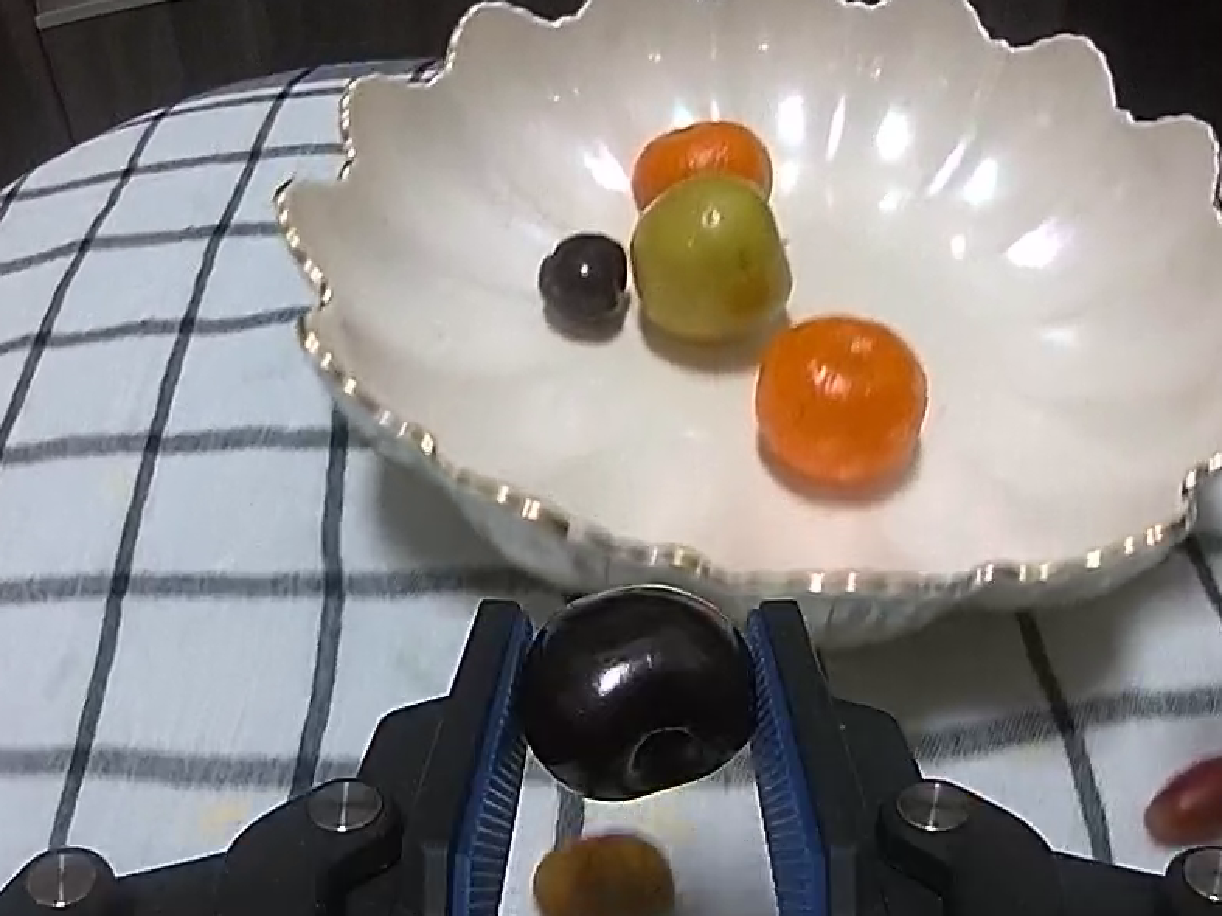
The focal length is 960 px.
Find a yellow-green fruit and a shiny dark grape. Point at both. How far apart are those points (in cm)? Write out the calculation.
Yellow-green fruit: at (711, 272), depth ~ 26.0 cm
Shiny dark grape: at (583, 278), depth ~ 28.0 cm
Gap across the image ~ 3.6 cm
Depth gap = 28.0 - 26.0 = 2.0 cm
Straight-line distance = sqrt(gap across the image**2 + depth gap**2) = sqrt(3.6**2 + 2.0**2) = 4.1 cm
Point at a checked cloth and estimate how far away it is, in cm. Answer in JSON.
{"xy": [90, 579], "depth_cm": 23.0}
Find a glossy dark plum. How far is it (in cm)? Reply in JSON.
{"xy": [634, 685], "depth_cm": 10.4}
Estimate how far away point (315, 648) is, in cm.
22.2
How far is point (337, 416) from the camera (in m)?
0.28
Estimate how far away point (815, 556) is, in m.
0.23
